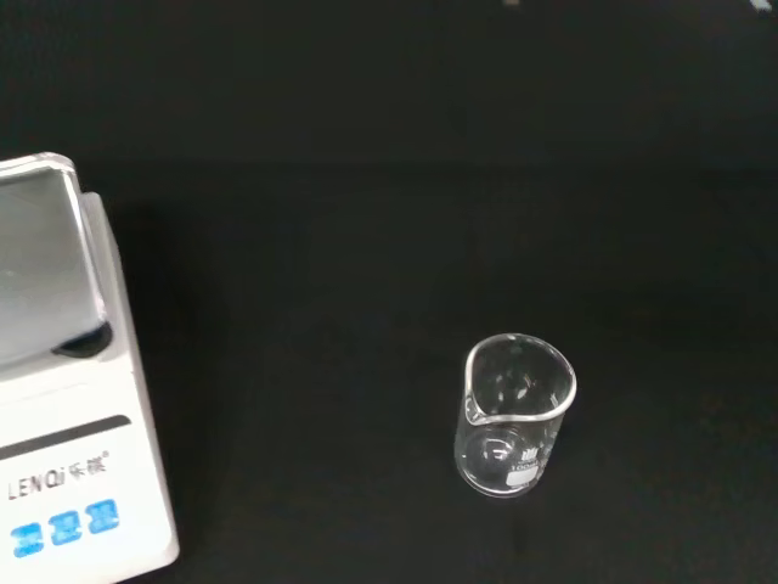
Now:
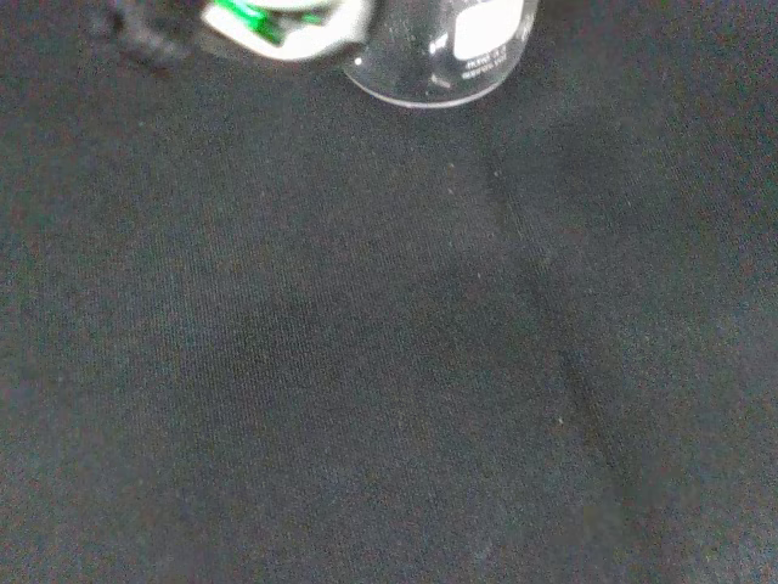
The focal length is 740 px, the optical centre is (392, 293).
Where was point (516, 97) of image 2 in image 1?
[533, 496]
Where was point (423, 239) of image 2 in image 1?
[482, 554]
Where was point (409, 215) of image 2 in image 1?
[478, 542]
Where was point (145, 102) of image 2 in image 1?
[374, 463]
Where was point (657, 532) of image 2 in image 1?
out of view
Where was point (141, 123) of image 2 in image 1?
[371, 472]
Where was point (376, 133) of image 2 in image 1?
[469, 499]
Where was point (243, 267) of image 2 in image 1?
[405, 549]
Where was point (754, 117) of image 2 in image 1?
[638, 530]
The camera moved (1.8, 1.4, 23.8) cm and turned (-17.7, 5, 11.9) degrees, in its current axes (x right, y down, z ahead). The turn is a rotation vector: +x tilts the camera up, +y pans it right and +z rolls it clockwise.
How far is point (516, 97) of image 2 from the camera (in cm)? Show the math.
Match in image 1: (533, 496)
Lens distortion: small
Corrected for the turn = (533, 496) rotated by (17.7, -5, -11.9) degrees = (478, 238)
Parallax in y = 238 - 97 = 141 px
Pixels from centre = 238 - 293 = -55 px
Depth = (focal length * move down - pixels from centre * move ahead) / parallax = (740 * 1.4 - (-55) * 23.8) / 141 = (1036 - (-1309)) / 141 = 2345 / 141 = 16.6 cm
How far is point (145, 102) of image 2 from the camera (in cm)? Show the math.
Match in image 1: (374, 463)
Lens distortion: small
Corrected for the turn = (374, 463) rotated by (17.7, -5, -11.9) degrees = (322, 240)
Parallax in x = 322 - 145 = 177 px
Pixels from centre = 322 - 392 = -70 px
Depth = (focal length * move right - pixels from centre * move ahead) / parallax = (740 * 1.8 - (-70) * 23.8) / 177 = (1332 - (-1666)) / 177 = 2998 / 177 = 16.9 cm
